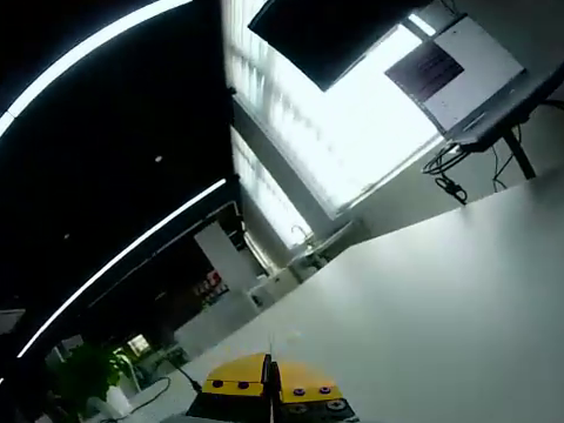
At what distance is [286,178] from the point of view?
2685 millimetres

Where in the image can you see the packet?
(270, 354)

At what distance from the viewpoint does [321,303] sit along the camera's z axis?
57.2 centimetres

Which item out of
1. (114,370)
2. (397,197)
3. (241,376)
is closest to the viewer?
(241,376)

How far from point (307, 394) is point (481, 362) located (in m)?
0.159

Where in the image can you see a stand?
(518, 153)

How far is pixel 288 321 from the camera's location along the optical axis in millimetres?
609

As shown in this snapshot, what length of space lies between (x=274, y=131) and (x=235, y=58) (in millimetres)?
872

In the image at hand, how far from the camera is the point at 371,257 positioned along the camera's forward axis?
637 millimetres

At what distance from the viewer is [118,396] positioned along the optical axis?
22.38 inches

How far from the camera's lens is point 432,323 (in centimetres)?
21.2

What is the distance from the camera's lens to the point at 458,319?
0.608 ft

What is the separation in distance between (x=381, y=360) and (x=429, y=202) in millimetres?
1152

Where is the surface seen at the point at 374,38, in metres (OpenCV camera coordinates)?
(0.233, -0.458, 0.500)

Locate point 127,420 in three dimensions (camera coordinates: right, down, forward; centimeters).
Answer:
(-49.7, 63.6, 45.7)

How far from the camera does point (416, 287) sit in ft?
1.026

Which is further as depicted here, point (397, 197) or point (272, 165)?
point (272, 165)

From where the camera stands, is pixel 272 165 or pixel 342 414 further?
pixel 272 165

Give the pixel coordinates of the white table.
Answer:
(455, 301)

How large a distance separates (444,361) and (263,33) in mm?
862
